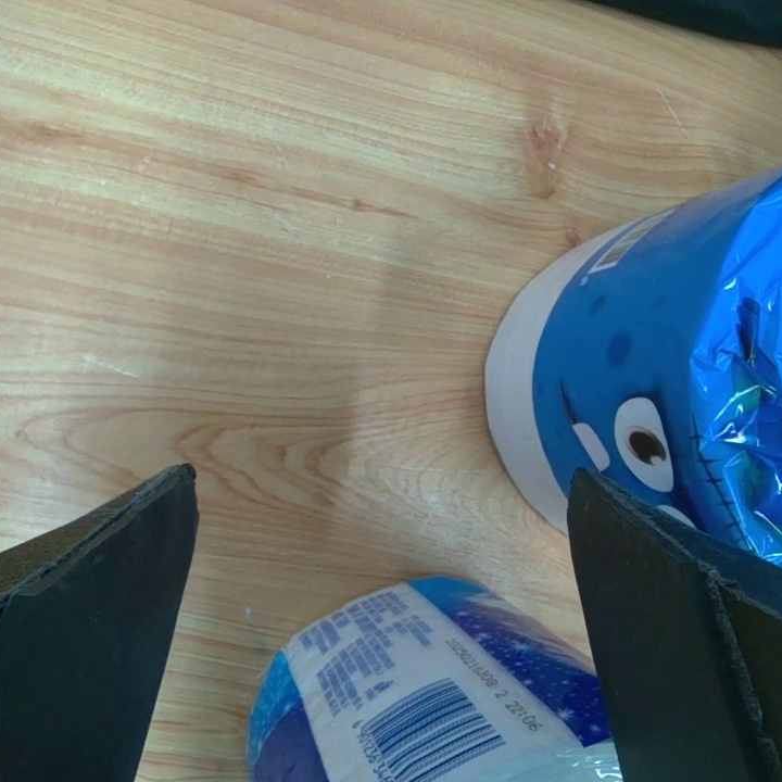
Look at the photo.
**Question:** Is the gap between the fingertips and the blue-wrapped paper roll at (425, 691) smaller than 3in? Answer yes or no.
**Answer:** yes

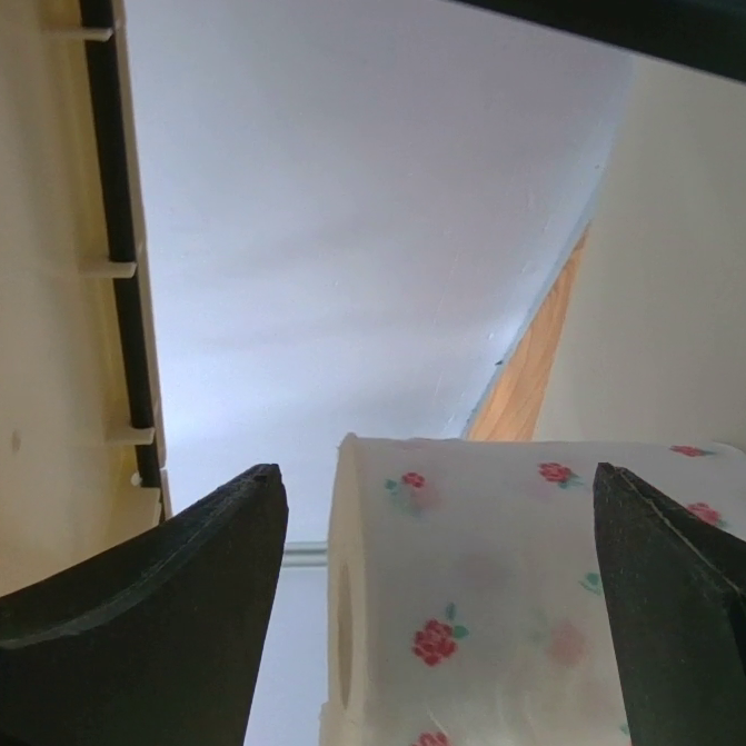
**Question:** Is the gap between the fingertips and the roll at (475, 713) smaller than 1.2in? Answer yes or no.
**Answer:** no

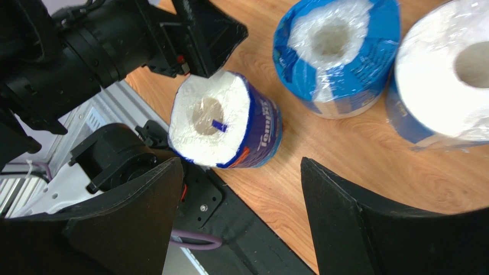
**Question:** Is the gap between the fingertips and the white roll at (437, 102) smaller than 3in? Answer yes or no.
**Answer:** no

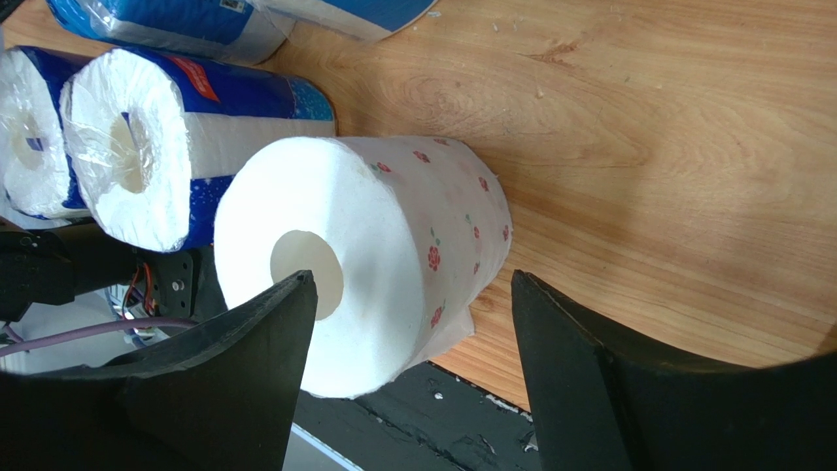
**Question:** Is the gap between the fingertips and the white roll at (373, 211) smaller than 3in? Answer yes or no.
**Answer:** yes

